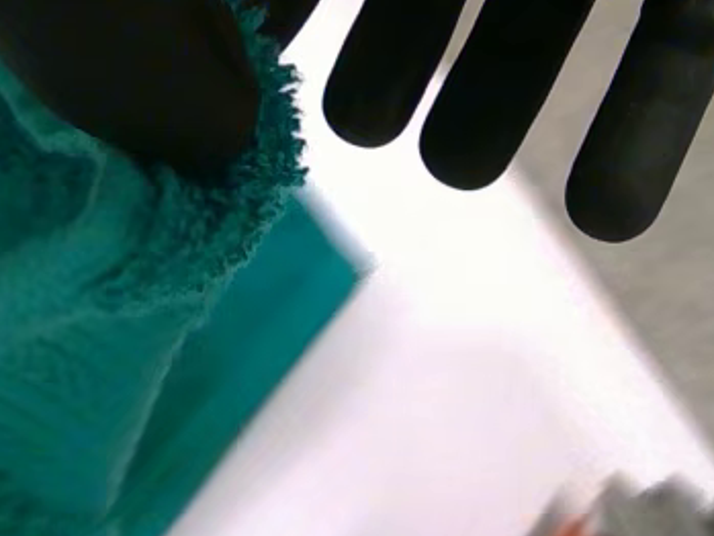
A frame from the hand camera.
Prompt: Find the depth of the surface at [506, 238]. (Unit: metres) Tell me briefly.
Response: About 0.57 meters.

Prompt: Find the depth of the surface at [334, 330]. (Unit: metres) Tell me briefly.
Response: About 0.38 meters.

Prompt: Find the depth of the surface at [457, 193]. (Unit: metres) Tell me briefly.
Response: About 0.56 meters.

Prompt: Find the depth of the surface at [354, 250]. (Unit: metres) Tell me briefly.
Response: About 0.43 meters.

